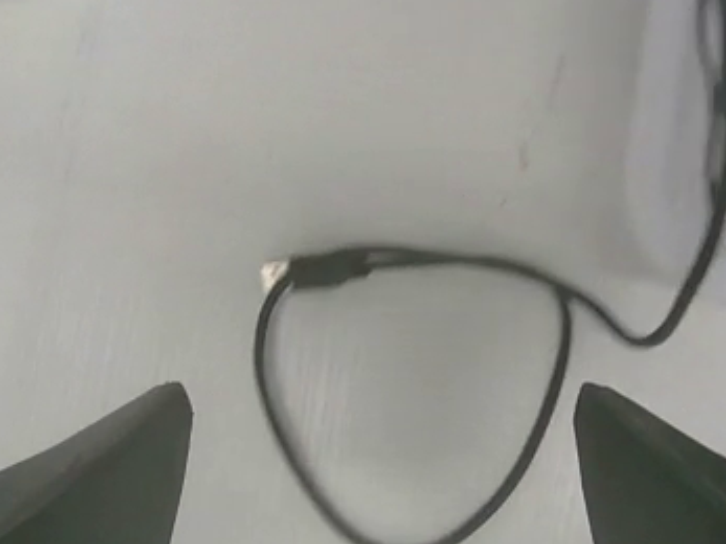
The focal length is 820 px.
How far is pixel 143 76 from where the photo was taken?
403 mm

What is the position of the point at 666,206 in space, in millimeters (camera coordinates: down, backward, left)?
(-30, -370, -138)

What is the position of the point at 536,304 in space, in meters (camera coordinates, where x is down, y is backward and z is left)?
(0.015, -0.371, -0.079)

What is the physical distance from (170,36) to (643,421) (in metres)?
0.340

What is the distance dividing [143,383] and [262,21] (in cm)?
18.2

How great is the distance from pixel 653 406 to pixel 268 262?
0.618ft

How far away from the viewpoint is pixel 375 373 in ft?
1.228

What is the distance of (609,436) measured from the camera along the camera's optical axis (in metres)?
0.131

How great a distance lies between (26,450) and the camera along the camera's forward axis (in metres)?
0.386

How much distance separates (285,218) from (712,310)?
7.88 inches

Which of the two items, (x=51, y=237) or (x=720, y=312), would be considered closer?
(x=720, y=312)

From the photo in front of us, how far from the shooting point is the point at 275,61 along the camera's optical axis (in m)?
0.398

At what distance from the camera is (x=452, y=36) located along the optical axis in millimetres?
391

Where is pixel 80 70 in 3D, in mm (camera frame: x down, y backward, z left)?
(-98, -406, 137)

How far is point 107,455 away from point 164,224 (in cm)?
29.2

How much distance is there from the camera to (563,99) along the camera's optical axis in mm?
382

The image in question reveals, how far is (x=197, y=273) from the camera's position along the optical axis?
1.273 feet

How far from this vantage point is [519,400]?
0.367m

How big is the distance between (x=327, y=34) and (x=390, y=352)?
154mm
